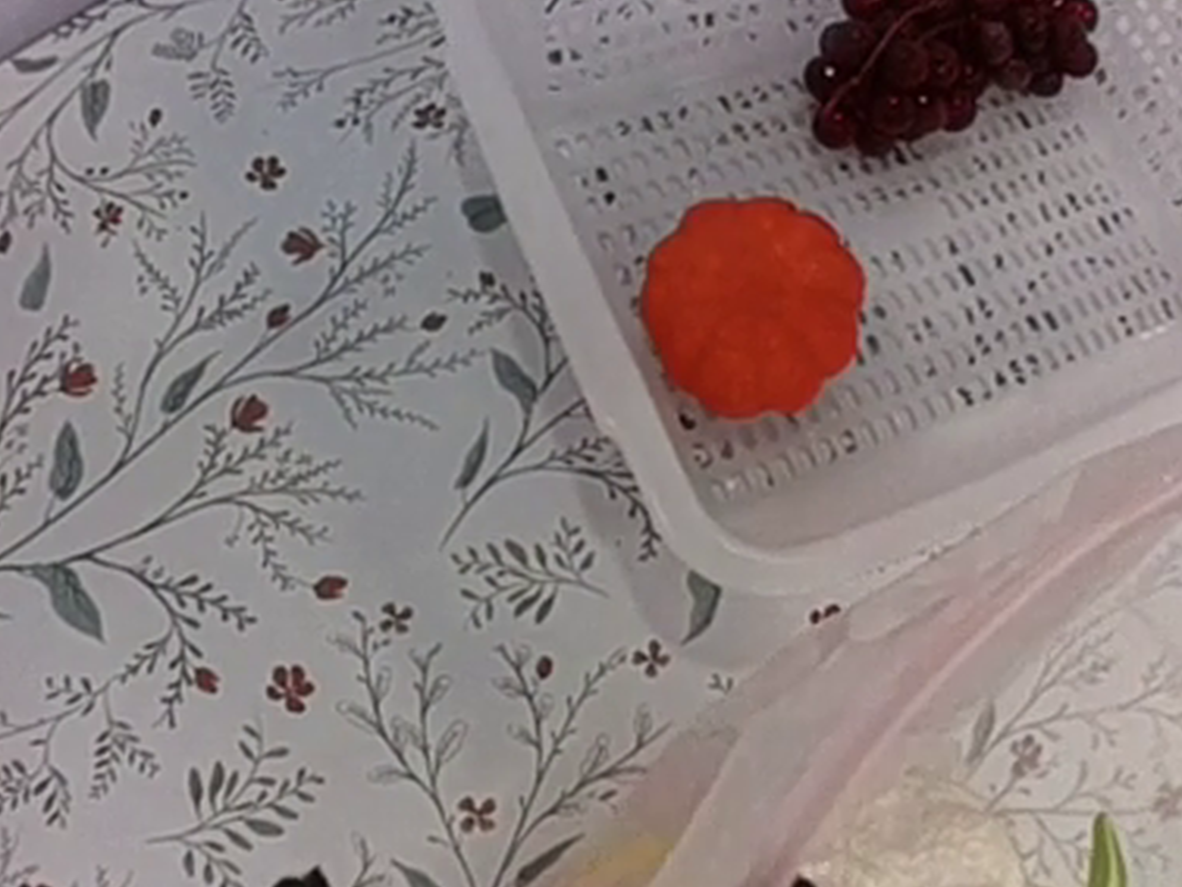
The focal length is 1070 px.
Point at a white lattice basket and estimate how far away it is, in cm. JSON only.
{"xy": [1102, 258], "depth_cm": 44.5}
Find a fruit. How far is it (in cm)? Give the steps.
Pixel: (754, 286)
Opposite edges: (641, 308), (860, 308)
Size in pixels = 860 - 641 = 219 px
Physical size ≈ 7.7 cm
Distance = focal length × physical size / size in pixels = 1070 × 7.7 / 219 = 37.6 cm
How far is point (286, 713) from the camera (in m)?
0.360
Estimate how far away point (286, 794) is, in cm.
35.0
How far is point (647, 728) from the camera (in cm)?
36.5
